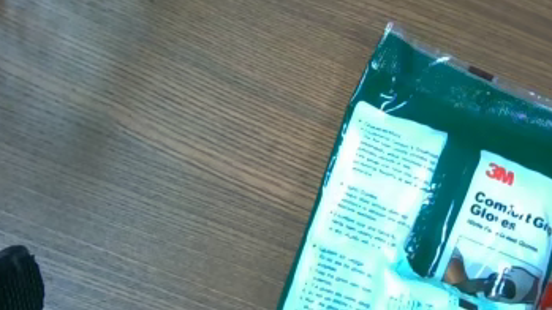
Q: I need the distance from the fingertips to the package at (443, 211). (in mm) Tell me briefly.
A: My estimate: 187 mm.
